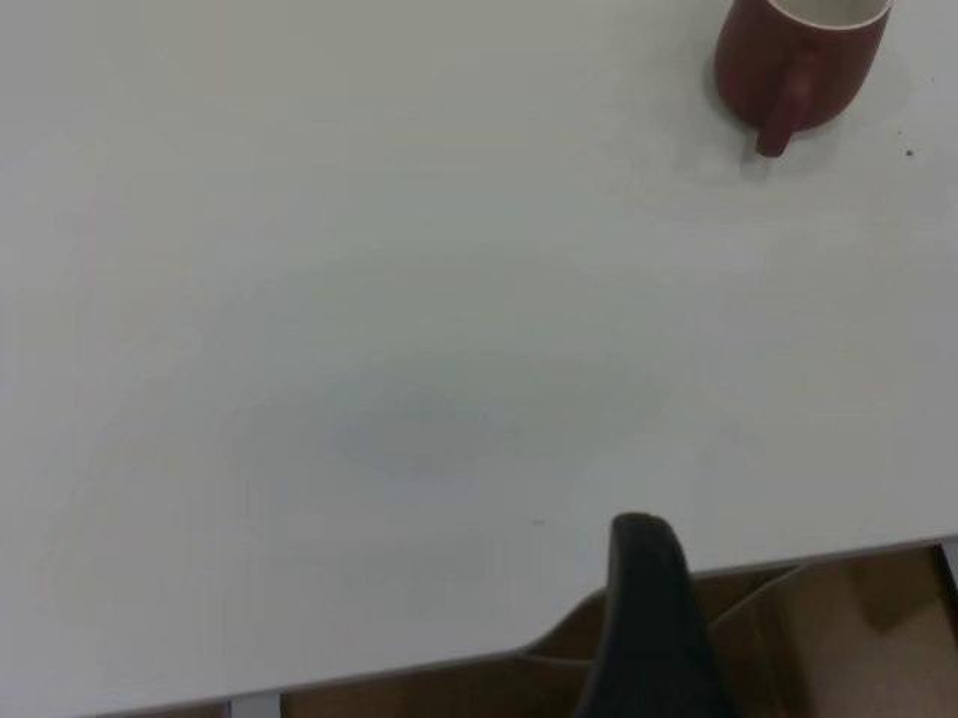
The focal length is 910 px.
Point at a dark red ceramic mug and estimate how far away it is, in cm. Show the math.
Location: (794, 59)
Opposite edges: (716, 78), (864, 78)
Size in the image = 864 - 716 = 148 px
Real size ≈ 8.7 cm
Depth = focal length · real size / size in the image = 910 · 8.7 / 148 = 53.5 cm
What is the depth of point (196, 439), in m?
0.48
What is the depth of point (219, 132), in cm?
57.0
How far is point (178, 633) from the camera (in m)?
0.44
